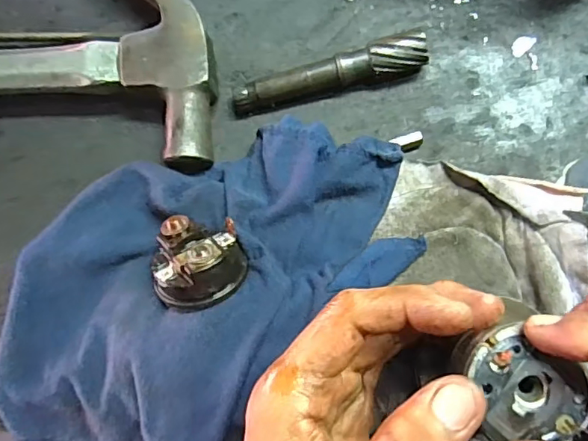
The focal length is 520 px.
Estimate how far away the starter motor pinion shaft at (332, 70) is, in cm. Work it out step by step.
Endpoints: (232, 100), (428, 49)
Actual size ≈ 12.0 cm
Size in pixels = √((428 − 232)² + (100 − 49)²) = 203 px
Distance from the camera = focal length × actual size ÷ size in pixels = 520 × 12.0 ÷ 203 = 30.7 cm
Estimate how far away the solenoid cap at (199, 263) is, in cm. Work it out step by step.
Endpoints: (151, 264), (248, 264)
Actual size ≈ 5.0 cm
Size in pixels = 248 − 151 = 97 px
Distance from the camera = focal length × actual size ÷ size in pixels = 520 × 5.0 ÷ 97 = 26.8 cm
